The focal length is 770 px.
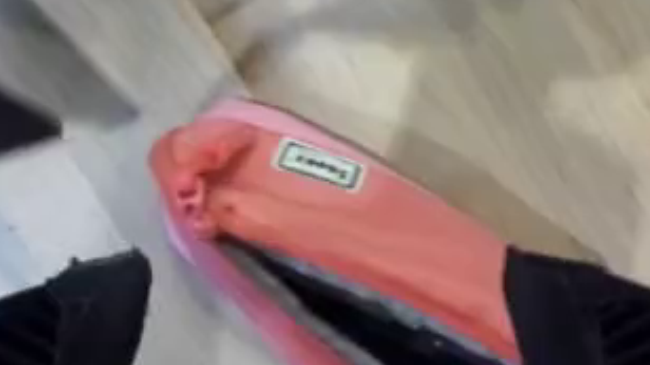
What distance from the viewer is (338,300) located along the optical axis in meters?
0.30

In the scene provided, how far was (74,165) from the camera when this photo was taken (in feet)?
1.22

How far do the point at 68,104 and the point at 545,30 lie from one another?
22.1cm

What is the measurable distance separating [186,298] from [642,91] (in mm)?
232

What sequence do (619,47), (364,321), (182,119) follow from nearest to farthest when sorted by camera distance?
(364,321) < (619,47) < (182,119)

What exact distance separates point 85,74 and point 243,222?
127 mm

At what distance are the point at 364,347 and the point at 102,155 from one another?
0.16m

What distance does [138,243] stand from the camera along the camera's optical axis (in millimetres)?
376

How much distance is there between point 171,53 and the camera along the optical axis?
1.173 ft

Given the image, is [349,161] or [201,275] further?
[201,275]

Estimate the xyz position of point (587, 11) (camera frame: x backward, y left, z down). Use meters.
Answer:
(-0.338, -0.113, -0.074)

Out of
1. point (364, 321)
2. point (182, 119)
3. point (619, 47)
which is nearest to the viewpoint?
point (364, 321)

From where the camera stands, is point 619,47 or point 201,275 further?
point 201,275

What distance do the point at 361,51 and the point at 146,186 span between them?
0.12 metres

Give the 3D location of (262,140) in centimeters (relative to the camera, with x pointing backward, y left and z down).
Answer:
(-31.8, 2.6, -1.7)

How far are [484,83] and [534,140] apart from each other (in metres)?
0.04

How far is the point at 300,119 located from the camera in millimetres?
331

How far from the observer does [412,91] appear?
35.1 cm

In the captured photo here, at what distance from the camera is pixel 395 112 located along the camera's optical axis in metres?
0.35

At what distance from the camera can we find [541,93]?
34.6cm

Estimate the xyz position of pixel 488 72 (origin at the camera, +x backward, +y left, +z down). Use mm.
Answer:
(-346, -72, -49)

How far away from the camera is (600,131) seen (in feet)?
1.14

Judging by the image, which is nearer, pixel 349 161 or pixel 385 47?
pixel 349 161
